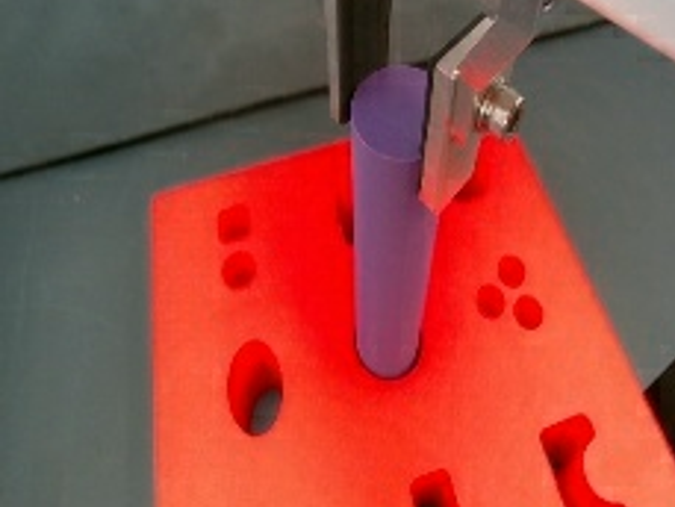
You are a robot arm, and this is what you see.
1. Width across the long purple cylinder, please. I need it in centimetres. Roughly is fine.
Approx. 3 cm.
